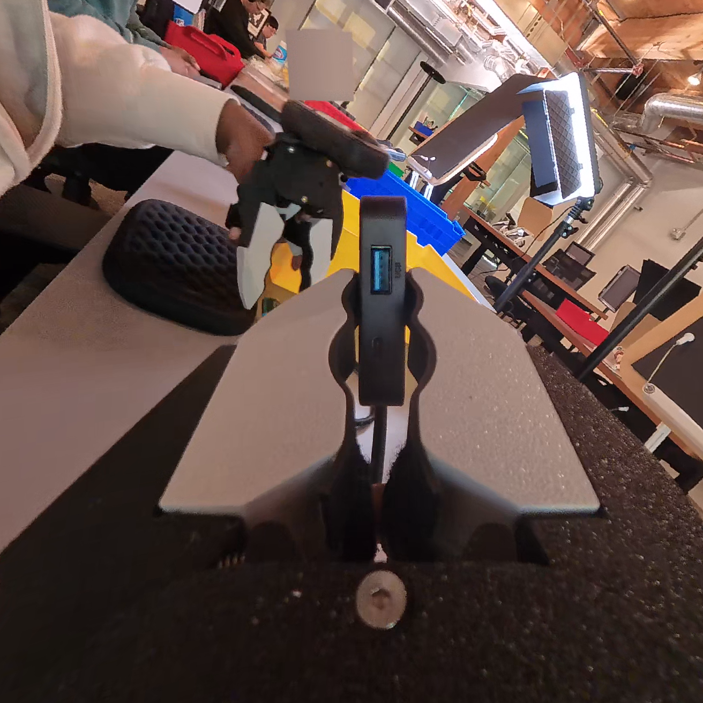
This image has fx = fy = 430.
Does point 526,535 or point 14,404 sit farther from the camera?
point 14,404
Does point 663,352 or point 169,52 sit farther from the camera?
point 169,52
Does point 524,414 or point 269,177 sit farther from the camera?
point 269,177
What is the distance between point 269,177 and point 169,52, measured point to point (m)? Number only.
1.097
